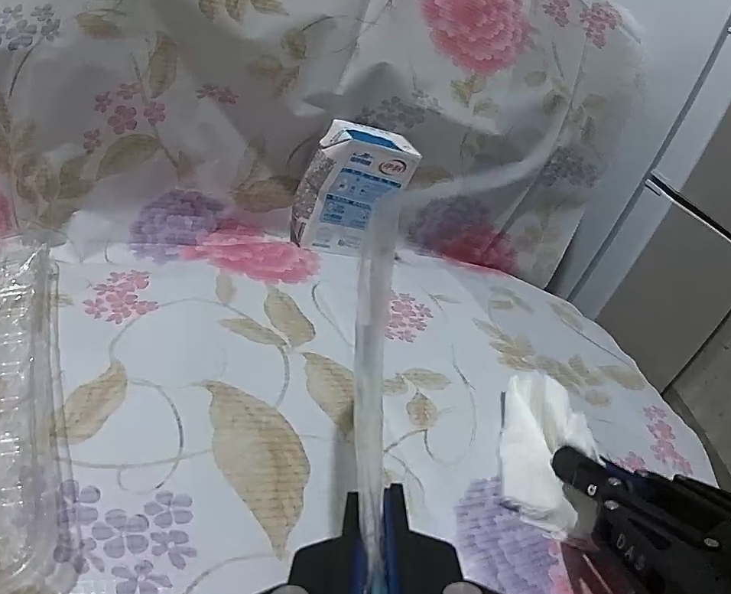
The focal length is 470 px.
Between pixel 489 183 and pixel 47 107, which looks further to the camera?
pixel 489 183

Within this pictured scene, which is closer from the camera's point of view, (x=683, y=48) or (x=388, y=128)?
(x=388, y=128)

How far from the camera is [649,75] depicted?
1.692ft

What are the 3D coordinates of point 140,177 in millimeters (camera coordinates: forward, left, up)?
(321, 167, 97)

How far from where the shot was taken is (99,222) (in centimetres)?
32.1

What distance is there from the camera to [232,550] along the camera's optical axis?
0.474ft

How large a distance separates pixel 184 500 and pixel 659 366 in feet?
3.067

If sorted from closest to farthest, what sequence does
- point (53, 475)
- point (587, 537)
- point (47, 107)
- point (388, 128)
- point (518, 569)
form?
point (53, 475), point (518, 569), point (587, 537), point (47, 107), point (388, 128)

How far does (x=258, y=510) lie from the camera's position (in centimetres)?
16.3

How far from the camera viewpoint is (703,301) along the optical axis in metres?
0.703

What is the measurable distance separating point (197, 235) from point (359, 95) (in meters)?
0.167

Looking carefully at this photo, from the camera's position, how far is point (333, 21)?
1.014 feet

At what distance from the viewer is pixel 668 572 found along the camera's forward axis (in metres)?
0.119

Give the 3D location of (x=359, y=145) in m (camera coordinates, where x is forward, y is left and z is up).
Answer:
(0.336, 0.005, 0.112)

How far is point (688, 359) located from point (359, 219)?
893mm

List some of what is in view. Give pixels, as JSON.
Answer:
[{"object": "clear plastic bag", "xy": [373, 367]}]

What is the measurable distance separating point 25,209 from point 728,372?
125.2 cm

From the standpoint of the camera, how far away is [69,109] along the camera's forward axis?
0.260 m
